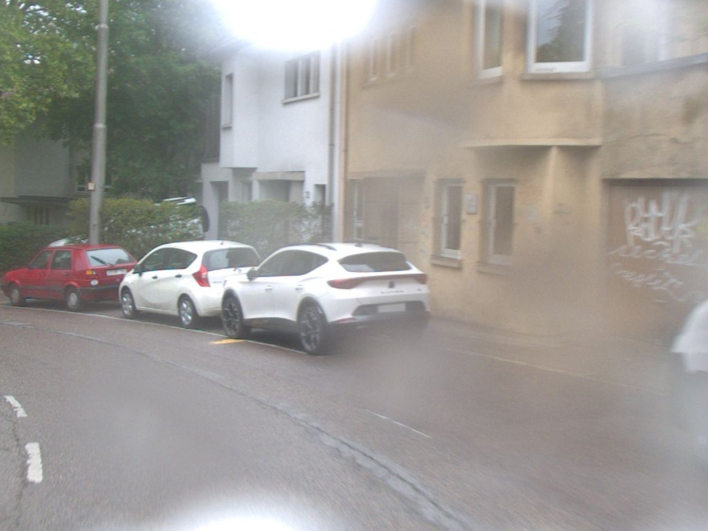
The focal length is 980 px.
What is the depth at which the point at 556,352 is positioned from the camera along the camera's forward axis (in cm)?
1319

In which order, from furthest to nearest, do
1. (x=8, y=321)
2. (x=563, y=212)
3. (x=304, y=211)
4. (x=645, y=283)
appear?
(x=304, y=211) → (x=8, y=321) → (x=563, y=212) → (x=645, y=283)

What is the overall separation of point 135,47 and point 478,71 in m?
20.6

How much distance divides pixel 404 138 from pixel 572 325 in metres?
5.88

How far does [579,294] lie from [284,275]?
4482mm

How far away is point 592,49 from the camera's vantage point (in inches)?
572

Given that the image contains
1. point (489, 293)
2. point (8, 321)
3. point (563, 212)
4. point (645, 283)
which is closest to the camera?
point (645, 283)

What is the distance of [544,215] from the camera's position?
48.9 ft

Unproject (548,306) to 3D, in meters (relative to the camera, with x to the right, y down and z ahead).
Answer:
(2.94, 0.59, 14.88)

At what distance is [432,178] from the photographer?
18.2m

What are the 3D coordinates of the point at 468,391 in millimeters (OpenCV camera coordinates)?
(1227, 1287, 10494)

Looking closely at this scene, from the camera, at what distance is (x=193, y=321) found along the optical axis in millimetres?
17917

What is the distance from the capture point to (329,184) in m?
22.6

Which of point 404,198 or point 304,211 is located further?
point 304,211

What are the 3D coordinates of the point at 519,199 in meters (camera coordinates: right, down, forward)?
(2.61, -1.00, 15.51)

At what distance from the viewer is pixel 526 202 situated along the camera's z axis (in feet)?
50.4

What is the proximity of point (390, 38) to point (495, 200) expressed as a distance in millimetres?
5221

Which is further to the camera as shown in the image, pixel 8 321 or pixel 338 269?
pixel 8 321

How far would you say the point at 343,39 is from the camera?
21.5 m

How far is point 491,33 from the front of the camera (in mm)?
16083

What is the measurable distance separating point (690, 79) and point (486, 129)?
3.62 meters

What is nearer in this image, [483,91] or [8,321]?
[483,91]

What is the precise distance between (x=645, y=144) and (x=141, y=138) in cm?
2558
